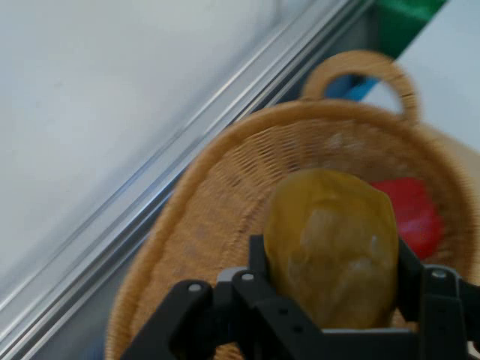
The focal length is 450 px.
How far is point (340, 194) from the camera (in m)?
0.159
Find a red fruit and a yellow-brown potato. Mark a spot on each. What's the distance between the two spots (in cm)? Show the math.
Red fruit: at (418, 220), depth ≈ 37.3 cm
Yellow-brown potato: at (331, 232), depth ≈ 14.7 cm
Offset across the image ≈ 11.7 cm
Depth offset = 37.3 - 14.7 = 22.6 cm
Total distance = √(offset across the image² + depth offset²) = √(11.7² + 22.6²) = 25.4 cm
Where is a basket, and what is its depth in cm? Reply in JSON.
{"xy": [215, 208], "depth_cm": 45.9}
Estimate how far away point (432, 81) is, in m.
0.519
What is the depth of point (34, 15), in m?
0.428
